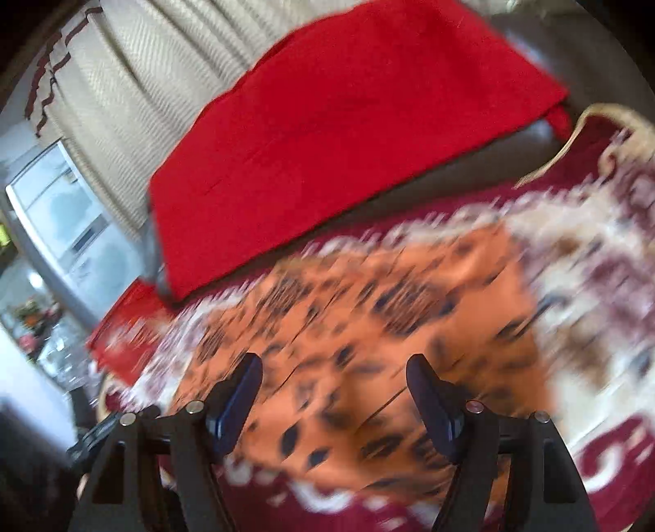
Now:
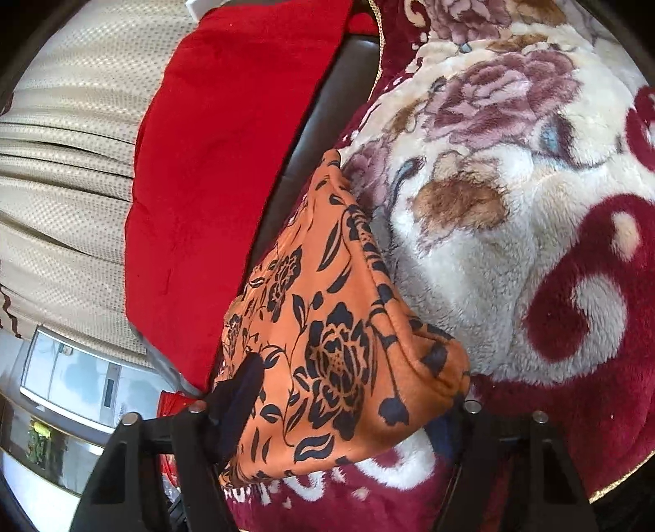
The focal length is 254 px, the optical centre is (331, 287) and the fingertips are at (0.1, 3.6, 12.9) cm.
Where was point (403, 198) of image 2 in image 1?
[548, 320]
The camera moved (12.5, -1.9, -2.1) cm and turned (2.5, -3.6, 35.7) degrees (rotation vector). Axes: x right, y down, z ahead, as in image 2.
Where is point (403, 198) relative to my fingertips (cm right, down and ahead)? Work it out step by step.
In image 1: (548, 320)
Lens distortion: too large to triangulate
Depth ≈ 16.9 cm
Right of the camera ≈ 5.2 cm
Down from the camera ≈ -6.4 cm
Offset = (right, down, depth) - fingertips = (5.2, -6.4, 16.9) - (0.1, 3.6, 12.9) = (5.1, -10.0, 4.0) cm
Between the fingers? no
